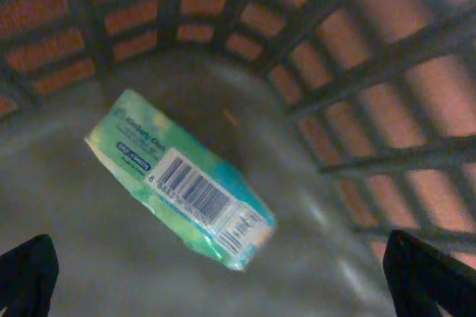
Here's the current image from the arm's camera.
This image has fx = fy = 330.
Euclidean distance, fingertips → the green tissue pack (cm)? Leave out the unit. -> 3.5
